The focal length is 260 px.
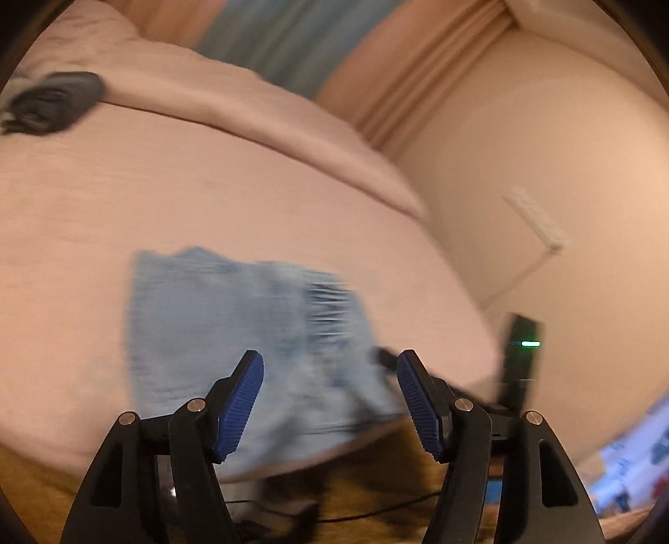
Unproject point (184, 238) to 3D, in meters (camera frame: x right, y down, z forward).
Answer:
(-0.180, -0.059, 0.274)

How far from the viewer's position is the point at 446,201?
1331 millimetres

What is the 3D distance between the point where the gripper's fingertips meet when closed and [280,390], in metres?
0.124

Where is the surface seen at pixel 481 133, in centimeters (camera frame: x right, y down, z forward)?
(86.7, -89.3, 113.3)

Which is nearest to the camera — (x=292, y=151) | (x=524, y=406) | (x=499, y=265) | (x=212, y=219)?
(x=524, y=406)

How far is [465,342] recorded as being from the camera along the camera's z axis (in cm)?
55.8

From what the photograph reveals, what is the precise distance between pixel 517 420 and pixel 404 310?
42.0 centimetres

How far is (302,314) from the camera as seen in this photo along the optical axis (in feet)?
0.986

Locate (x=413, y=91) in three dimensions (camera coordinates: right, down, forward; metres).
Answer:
(0.527, -1.270, 1.275)

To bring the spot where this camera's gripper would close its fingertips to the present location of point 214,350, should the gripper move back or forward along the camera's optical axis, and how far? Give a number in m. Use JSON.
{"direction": "forward", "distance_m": 0.081}

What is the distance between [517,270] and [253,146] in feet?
3.826

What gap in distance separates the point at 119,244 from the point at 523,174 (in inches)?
58.91

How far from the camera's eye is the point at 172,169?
339mm

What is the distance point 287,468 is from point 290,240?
0.319m

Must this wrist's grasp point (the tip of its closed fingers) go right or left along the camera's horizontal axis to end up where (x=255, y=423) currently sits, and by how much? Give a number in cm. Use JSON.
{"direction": "left", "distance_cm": 6.5}

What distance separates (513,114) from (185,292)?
5.566 feet

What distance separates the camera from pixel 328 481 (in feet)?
0.887

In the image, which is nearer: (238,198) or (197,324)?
(197,324)

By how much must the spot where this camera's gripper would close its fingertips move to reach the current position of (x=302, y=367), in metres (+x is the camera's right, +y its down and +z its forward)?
(-0.031, 0.049, 0.127)

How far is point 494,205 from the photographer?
3.558ft

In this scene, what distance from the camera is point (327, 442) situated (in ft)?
0.721

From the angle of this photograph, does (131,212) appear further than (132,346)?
Yes

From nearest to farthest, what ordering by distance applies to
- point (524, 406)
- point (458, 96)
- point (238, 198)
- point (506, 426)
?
1. point (506, 426)
2. point (524, 406)
3. point (238, 198)
4. point (458, 96)

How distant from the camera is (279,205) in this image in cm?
45.9

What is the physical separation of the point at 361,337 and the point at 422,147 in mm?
1628

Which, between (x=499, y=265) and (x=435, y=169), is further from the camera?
(x=435, y=169)

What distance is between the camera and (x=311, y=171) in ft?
2.276
